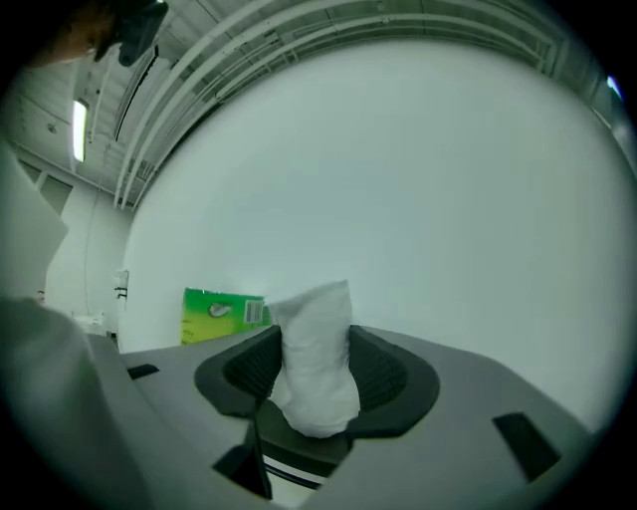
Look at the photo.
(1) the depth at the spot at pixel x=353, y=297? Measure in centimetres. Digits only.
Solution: 15.7
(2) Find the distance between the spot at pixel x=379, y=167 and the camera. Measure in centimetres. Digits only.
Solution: 18.1
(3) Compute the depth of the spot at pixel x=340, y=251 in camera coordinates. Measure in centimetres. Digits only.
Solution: 17.4
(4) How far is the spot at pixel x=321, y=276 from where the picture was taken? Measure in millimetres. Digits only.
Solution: 175
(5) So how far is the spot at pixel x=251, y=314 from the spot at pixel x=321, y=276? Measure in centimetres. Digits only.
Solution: 8.8
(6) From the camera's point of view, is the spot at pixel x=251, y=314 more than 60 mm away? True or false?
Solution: True.
